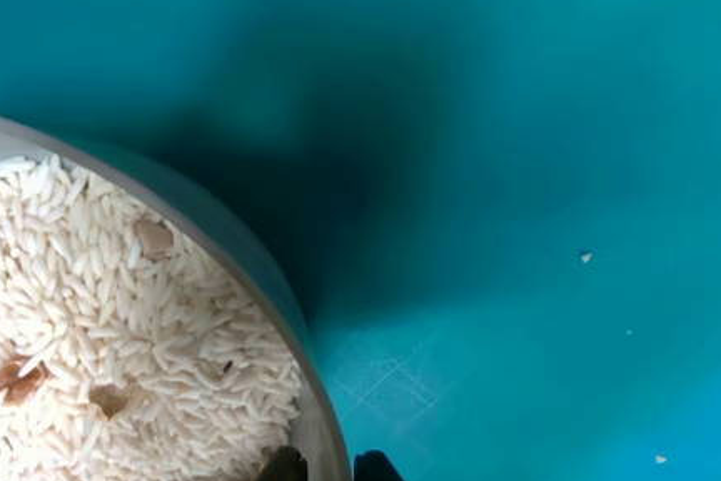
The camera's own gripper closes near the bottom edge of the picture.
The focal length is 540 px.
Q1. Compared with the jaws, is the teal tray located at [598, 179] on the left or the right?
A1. My answer: right.

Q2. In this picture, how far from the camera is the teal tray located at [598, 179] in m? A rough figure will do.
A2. The teal tray located at [598, 179] sits about 0.11 m away.

